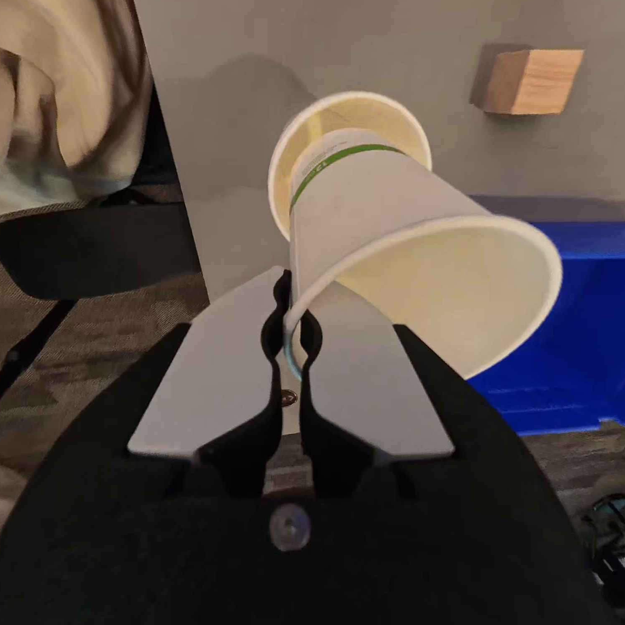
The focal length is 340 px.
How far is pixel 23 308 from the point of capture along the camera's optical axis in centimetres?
109.9

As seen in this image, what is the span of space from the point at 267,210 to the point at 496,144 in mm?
209

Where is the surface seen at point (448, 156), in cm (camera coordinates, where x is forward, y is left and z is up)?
(29.5, -11.8, 13.8)

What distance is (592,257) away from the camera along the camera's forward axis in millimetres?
253

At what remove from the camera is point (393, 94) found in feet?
0.85

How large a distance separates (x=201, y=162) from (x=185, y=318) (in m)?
1.03

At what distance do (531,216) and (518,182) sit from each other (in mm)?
44

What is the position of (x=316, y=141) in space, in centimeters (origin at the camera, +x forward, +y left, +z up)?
(17.6, -0.1, 9.3)

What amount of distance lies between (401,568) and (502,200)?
357mm

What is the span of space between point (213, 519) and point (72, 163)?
1.280 feet

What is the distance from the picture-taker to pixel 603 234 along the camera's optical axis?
30.9 centimetres

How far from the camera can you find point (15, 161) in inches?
12.73

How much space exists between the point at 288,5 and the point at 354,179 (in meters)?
0.19

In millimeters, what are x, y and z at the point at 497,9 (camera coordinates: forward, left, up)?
(239, -132, 219)

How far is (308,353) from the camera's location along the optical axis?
103mm

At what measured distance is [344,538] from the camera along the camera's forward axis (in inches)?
1.98

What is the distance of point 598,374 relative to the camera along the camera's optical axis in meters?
0.42

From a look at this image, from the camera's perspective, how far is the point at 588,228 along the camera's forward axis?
0.33 meters
